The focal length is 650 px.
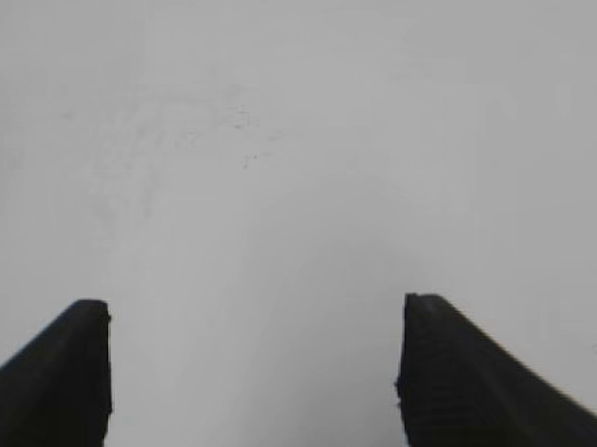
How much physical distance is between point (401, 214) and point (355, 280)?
57mm

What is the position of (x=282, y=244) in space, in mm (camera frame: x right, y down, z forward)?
(-10, 13, 402)

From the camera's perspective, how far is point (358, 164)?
17.22 inches

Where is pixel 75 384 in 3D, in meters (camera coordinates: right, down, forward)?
(-0.034, 0.024, 0.098)

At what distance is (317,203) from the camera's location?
41.9 centimetres

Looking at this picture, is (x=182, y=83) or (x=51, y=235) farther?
(x=182, y=83)

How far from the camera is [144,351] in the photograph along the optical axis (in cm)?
36.2

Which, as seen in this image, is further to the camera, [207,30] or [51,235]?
[207,30]

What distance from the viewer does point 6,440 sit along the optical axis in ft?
0.244

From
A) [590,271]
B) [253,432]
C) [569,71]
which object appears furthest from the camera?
[569,71]

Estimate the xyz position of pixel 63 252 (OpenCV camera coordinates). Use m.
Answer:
(-0.146, 0.018, 0.402)

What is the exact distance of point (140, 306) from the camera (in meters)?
0.379

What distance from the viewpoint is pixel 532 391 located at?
8.8 centimetres

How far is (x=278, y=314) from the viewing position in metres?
0.374

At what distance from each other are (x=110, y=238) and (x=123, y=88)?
137 mm

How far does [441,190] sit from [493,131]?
0.212 feet

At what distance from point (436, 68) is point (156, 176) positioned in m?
0.220

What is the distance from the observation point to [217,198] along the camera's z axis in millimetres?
424

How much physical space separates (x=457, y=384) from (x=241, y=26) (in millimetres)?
473

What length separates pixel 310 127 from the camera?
0.458 meters

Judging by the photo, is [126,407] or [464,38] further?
[464,38]

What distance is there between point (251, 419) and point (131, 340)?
82mm

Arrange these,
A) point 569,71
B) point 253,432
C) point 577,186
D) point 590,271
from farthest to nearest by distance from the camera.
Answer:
point 569,71 → point 577,186 → point 590,271 → point 253,432
